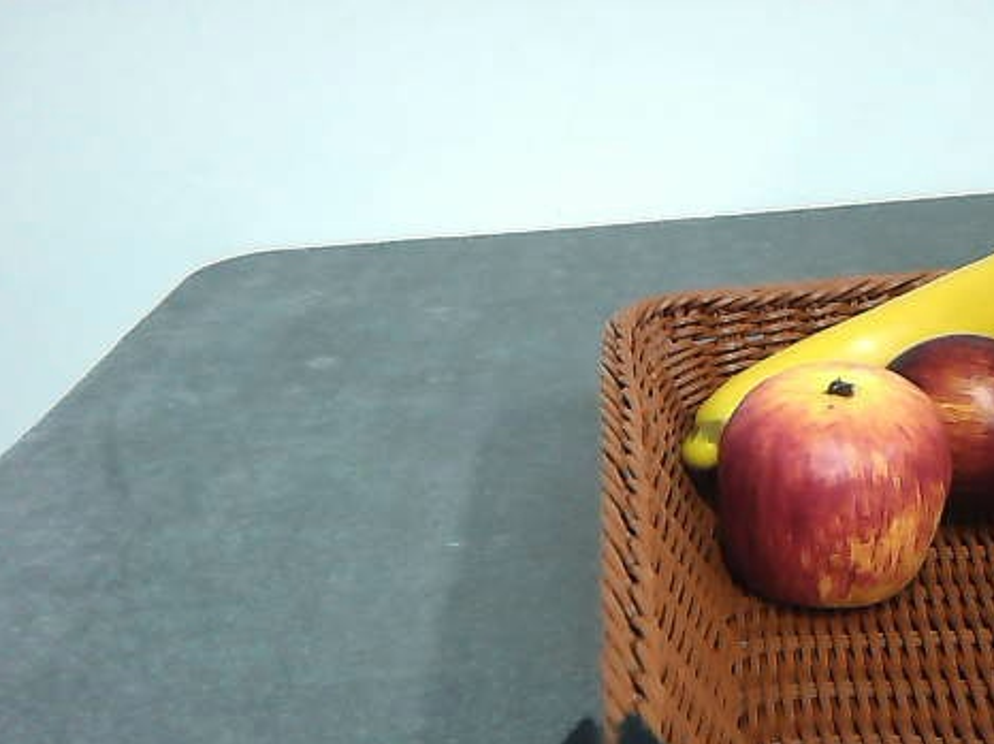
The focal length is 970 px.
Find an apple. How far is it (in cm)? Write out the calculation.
Location: (835, 453)
Edge pixels: (834, 363), (834, 606)
Apparent size = 606 - 363 = 243 px
Actual size ~ 7.4 cm
Depth = focal length * actual size / apparent size = 970 * 7.4 / 243 = 29.5 cm
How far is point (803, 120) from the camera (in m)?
0.669
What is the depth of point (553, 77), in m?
0.647
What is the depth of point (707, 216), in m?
0.701
